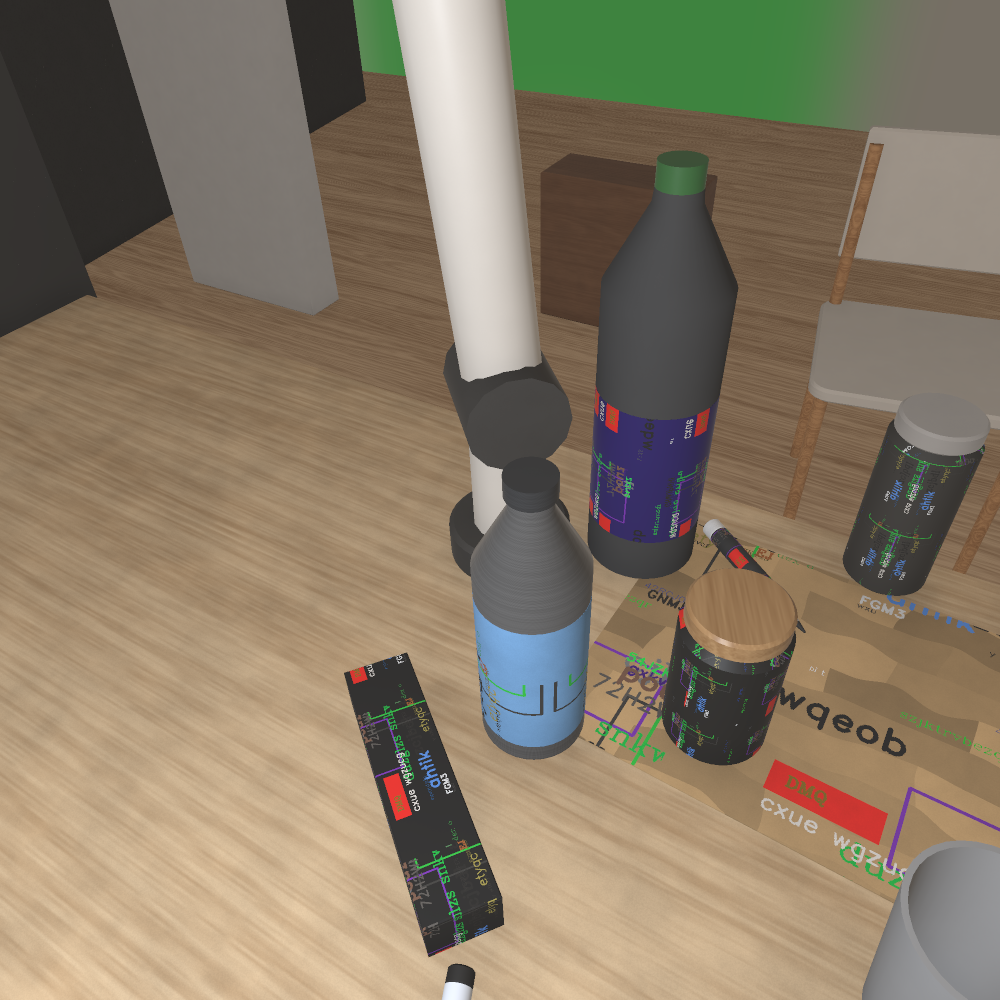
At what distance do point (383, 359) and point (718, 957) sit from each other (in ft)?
7.856

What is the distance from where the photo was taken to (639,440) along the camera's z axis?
554mm

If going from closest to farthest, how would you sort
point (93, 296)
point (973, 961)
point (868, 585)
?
point (973, 961) < point (868, 585) < point (93, 296)

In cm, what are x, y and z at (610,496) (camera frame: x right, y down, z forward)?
(8.3, -0.3, 60.2)

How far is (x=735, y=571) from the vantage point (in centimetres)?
47.9

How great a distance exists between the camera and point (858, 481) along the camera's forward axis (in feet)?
6.921

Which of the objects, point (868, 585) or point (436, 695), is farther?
point (868, 585)

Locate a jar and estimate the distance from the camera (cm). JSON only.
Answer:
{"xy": [728, 664], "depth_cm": 44.9}

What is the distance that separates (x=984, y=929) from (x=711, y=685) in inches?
6.59

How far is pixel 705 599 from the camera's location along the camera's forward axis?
1.520ft

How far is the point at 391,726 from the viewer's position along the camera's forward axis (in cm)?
50.3

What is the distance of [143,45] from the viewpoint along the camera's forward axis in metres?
2.563

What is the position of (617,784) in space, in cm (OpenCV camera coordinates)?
(7.5, 18.1, 50.8)

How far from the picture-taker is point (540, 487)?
40.2 cm

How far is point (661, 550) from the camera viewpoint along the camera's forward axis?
2.037ft

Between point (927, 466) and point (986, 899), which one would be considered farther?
point (927, 466)

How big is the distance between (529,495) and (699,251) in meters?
0.199

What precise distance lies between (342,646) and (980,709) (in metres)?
0.448
